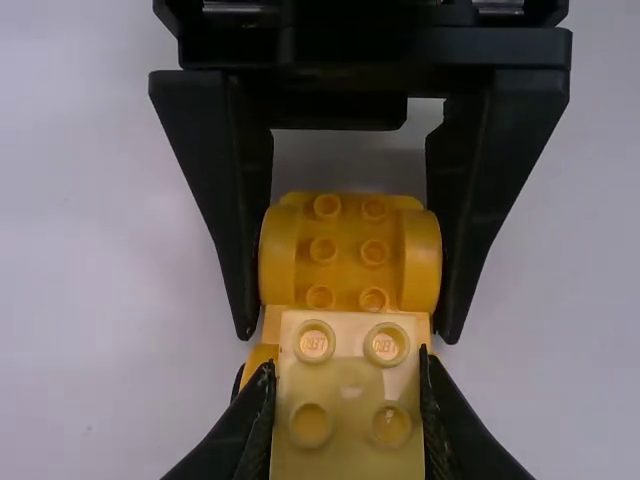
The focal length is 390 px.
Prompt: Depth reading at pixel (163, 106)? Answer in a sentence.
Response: Seen from the camera, pixel (163, 106) lies at a depth of 97 millimeters.

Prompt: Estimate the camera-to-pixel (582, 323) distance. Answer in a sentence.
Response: The camera is separated from pixel (582, 323) by 139 millimeters.

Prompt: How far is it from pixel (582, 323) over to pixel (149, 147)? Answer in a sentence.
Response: The distance from pixel (582, 323) to pixel (149, 147) is 188 millimeters.

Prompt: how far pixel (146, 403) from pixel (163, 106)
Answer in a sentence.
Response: In the real scene, pixel (146, 403) and pixel (163, 106) are separated by 95 millimeters, point to point.

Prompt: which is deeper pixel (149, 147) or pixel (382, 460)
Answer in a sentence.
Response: Of pixel (149, 147) and pixel (382, 460), the one sitting further away is pixel (149, 147).

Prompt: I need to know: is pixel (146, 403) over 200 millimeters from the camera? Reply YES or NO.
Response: NO

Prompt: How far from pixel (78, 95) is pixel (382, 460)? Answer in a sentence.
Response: The Euclidean distance from pixel (382, 460) to pixel (78, 95) measures 203 millimeters.

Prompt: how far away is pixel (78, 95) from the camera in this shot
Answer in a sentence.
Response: The camera is separated from pixel (78, 95) by 185 millimeters.

